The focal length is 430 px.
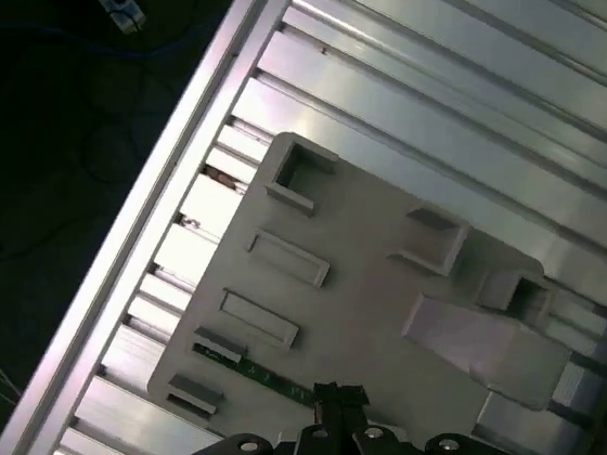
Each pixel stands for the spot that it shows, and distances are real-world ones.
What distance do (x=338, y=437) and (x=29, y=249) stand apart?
4.063 ft

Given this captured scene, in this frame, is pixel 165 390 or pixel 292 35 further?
pixel 292 35

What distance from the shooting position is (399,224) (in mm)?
302

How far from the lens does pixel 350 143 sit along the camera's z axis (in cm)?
31.2

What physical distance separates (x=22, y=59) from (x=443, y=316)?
4.347 feet

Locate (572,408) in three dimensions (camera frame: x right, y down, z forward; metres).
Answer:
(0.197, 0.133, 0.303)

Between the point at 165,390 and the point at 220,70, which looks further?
the point at 220,70

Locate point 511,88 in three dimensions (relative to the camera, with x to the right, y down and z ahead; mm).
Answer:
(156, -105, 321)

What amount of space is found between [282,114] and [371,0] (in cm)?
11.0

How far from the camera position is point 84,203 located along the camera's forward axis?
1.130 metres

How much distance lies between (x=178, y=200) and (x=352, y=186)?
0.124 metres

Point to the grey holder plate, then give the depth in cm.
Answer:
(378, 287), 29.8 cm

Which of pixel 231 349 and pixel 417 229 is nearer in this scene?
pixel 231 349

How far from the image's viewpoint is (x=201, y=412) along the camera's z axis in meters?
0.270

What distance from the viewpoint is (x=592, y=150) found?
317 mm

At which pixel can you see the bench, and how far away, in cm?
(454,81), 31.9 cm

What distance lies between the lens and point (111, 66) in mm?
1157

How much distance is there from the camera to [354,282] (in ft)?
0.979

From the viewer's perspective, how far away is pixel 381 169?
31.1 cm
